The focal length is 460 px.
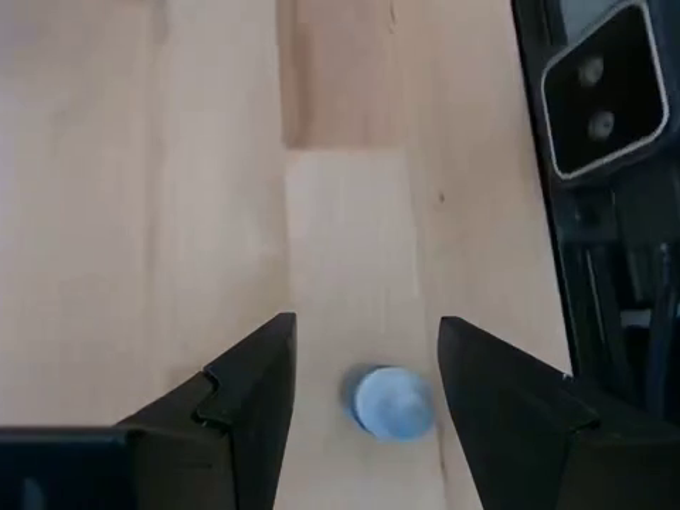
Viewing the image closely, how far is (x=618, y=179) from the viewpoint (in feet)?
0.459

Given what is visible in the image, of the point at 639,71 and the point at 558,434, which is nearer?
the point at 558,434

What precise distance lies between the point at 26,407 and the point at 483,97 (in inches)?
7.14

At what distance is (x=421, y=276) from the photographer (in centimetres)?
15.3

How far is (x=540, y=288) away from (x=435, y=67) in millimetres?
90

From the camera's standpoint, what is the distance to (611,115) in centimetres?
13.6

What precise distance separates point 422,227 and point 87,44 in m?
0.130

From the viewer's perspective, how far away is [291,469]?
134mm

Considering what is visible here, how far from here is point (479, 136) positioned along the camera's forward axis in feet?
0.553

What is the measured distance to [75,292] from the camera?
5.35 inches

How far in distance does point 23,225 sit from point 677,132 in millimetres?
188

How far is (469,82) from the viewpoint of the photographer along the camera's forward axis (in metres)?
0.173

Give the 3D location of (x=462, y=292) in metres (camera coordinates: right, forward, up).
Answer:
(0.041, 0.154, -0.013)

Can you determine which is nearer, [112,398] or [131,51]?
[112,398]

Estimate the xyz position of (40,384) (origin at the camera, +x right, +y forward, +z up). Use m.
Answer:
(-0.086, 0.129, -0.037)

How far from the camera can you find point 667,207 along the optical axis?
5.10 inches

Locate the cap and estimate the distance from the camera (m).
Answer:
(394, 404), 0.135 m

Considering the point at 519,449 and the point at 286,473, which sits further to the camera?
the point at 286,473
